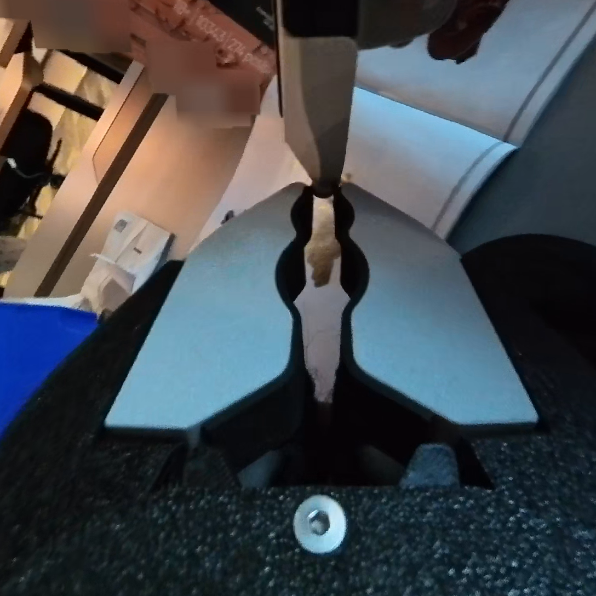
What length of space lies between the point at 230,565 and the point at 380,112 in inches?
8.07

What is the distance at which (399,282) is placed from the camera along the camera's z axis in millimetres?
89

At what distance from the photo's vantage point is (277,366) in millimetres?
76

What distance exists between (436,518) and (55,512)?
1.83 inches

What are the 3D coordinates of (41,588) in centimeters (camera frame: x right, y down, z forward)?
(-2.6, 2.9, 5.3)

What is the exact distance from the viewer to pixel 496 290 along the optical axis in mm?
86

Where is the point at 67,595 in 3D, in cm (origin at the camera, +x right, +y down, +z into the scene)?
(-2.3, 2.9, 5.2)

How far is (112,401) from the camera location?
73 millimetres

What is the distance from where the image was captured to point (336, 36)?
8.5cm

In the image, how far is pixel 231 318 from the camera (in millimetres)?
85

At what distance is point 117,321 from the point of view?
8.6cm

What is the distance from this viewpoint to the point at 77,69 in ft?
13.34

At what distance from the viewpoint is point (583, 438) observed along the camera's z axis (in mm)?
64

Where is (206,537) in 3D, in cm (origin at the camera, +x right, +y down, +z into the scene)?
(-1.0, 2.5, 5.5)
